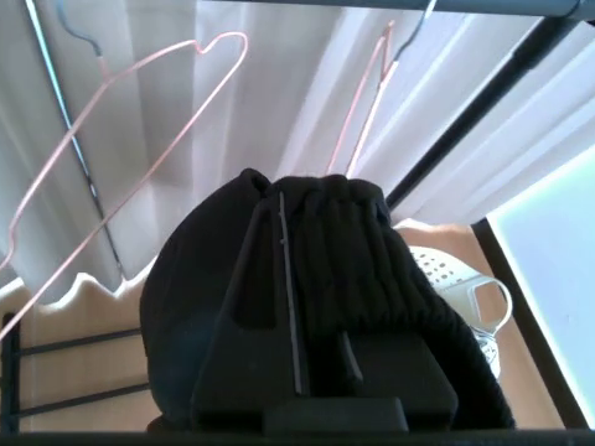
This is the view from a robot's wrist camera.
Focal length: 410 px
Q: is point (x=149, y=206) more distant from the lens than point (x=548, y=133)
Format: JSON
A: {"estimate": false}
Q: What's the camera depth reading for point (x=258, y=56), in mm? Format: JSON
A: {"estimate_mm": 653}
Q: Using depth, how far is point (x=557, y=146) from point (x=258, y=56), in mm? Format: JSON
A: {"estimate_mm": 1035}
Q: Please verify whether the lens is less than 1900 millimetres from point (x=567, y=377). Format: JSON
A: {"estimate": true}
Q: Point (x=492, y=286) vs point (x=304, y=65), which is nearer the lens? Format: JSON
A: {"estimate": "point (x=304, y=65)"}
